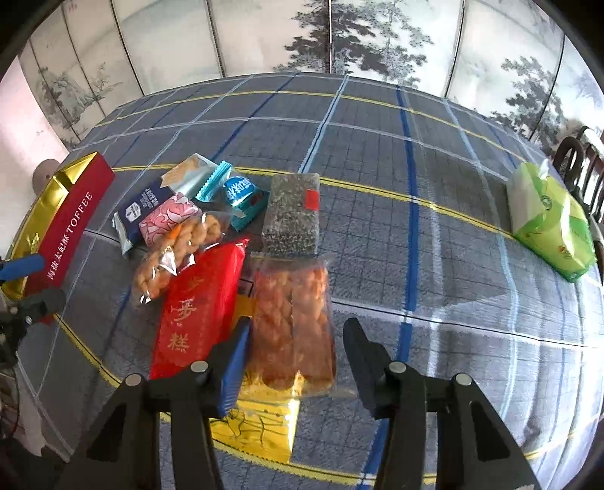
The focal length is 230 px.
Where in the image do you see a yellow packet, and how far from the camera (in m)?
(261, 426), 0.103 m

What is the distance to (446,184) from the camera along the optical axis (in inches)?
7.65

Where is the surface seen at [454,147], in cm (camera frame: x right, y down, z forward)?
(21.0, -15.1, 23.0)

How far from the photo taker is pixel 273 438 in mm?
101

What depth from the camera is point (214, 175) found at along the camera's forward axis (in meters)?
0.179

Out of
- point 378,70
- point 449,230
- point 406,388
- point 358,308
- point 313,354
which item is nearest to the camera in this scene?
point 406,388

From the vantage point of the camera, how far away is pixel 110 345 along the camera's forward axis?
0.132 m

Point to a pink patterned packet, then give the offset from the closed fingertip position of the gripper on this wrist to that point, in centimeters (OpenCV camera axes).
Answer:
[168,219], offset (-10.1, -6.9, 2.9)

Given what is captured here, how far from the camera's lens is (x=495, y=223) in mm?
169

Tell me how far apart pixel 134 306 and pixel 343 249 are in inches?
6.65

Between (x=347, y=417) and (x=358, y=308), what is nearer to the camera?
(x=347, y=417)

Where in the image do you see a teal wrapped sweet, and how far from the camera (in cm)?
(242, 196), 16.9 cm

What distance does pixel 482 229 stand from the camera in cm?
16.6

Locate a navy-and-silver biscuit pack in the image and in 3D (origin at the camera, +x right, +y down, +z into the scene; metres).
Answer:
(151, 204), at (-0.134, -0.053, 0.179)

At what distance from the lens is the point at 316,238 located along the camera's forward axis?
0.479ft

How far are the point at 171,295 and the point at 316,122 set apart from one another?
9.90 inches

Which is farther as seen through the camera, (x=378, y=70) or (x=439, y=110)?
(x=378, y=70)

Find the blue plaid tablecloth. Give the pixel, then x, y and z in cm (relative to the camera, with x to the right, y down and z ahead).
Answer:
[378,158], at (8.3, -10.6, 21.3)

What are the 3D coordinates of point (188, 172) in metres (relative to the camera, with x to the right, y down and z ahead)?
(-0.106, -0.086, 0.197)

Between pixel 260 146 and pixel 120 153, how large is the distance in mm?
273

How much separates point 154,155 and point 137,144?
0.089m

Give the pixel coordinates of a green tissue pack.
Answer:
[551, 222]

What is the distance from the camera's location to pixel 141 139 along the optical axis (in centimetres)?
28.9
